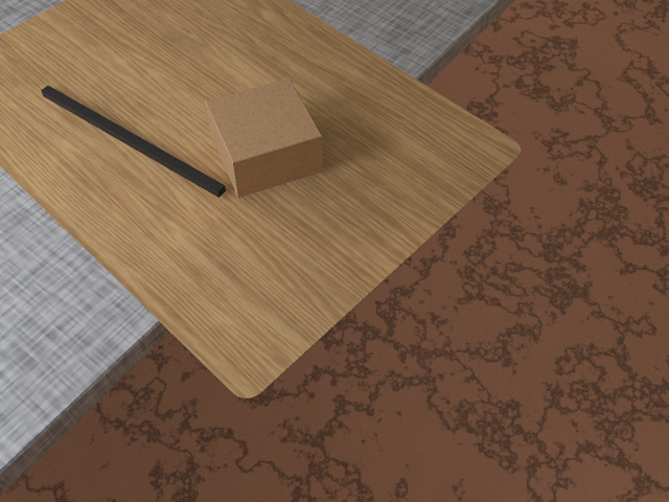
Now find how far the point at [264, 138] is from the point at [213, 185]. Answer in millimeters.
71

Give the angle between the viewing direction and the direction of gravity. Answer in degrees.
35

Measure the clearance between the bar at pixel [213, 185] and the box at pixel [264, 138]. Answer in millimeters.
8

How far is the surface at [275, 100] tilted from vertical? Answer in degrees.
90

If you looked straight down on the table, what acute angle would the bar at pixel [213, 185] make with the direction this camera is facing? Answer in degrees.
57

